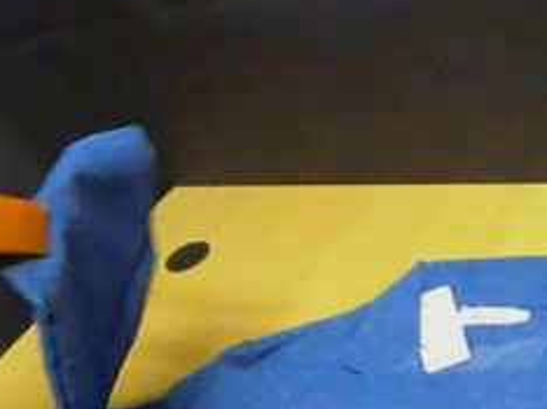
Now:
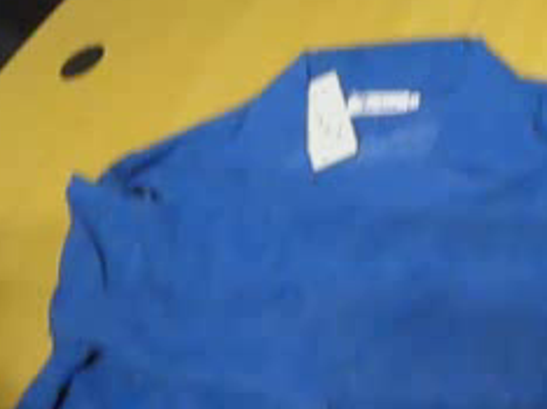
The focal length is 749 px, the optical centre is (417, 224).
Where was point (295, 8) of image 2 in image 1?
[406, 219]
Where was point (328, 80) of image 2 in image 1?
[441, 292]
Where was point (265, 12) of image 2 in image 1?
[375, 222]
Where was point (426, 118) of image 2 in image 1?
[536, 329]
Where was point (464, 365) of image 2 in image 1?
out of view
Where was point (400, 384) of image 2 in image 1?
out of view
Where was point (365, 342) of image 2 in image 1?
out of view
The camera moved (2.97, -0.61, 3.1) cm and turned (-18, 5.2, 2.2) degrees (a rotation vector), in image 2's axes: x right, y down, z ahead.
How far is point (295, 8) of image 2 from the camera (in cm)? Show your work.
Match in image 1: (406, 219)
Lens distortion: too large to triangulate
Depth by eye ≈ 66.6 cm
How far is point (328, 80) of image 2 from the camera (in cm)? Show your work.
Match in image 1: (441, 292)
Lens distortion: too large to triangulate
Depth by eye ≈ 57.4 cm
